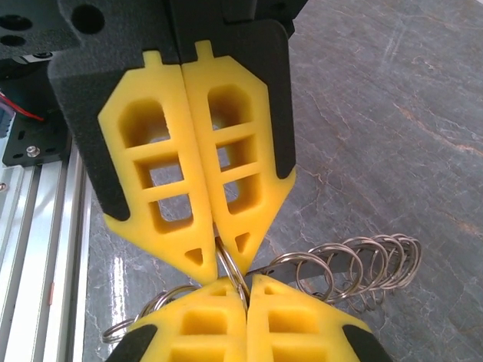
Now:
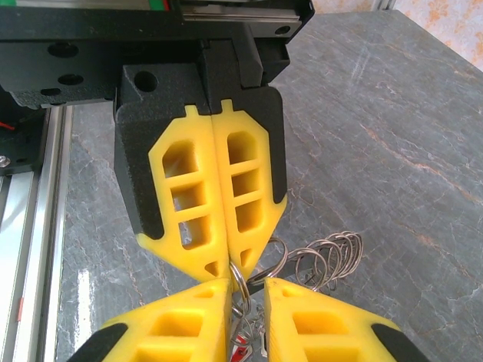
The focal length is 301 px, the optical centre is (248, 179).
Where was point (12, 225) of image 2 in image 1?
[43, 213]
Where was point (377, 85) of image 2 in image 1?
[413, 61]
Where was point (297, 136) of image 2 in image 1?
[324, 119]
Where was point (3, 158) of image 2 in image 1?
[33, 148]
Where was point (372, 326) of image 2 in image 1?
on the gripper
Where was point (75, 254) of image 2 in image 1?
[101, 241]
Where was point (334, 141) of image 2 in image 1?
[365, 123]
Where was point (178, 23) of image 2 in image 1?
moved
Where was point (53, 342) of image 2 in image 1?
[82, 326]
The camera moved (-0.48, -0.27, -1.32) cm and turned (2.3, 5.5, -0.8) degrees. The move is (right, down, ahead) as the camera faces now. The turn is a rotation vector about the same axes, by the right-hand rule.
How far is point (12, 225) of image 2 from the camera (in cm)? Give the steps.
Match in image 1: (43, 213)
Lens distortion: small
Corrected for the turn = (43, 213) rotated by (-2.3, -5.5, 0.8) degrees = (-4, 225)
Shift in x = -4 - 12 = -16 px
Pixels from centre = -4 - 248 = -252 px
Depth = (focal length * move right - pixels from centre * move ahead) / shift = (301 * (-0.48) - (-252) * (-1.32)) / (-16) = (-144.48 - 332.64) / (-16) = -477.12 / (-16) = 29.8 cm
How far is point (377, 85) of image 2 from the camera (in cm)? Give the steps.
Match in image 1: (413, 61)
Lens distortion: small
Corrected for the turn = (413, 61) rotated by (-2.3, -5.5, 0.8) degrees = (377, 82)
Shift in y = 82 - 85 = -3 px, too small to triangulate
Depth by eye: about 50.0 cm
